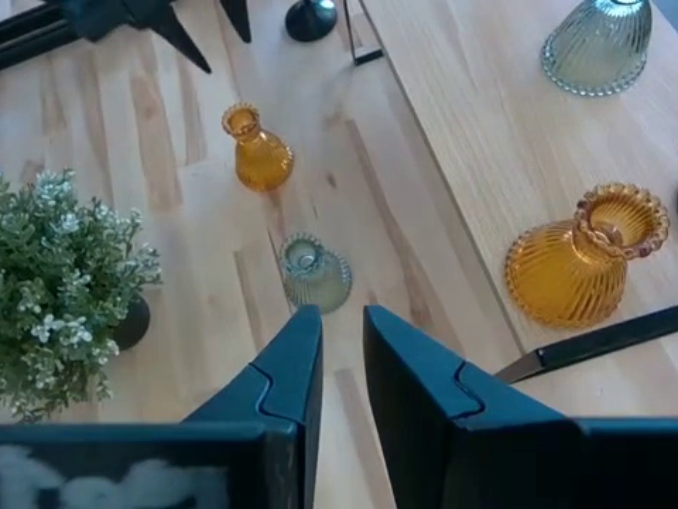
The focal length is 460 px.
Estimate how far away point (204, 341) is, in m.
0.480
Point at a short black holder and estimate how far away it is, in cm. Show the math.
Position in the image: (314, 27)
Endpoints: (286, 21), (335, 21)
Span in pixels = 335 - 286 = 49 px
True span ~ 6.4 cm
Depth = focal length * true span / span in pixels = 460 * 6.4 / 49 = 60.1 cm
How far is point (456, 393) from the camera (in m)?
0.066
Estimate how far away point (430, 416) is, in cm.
6.8
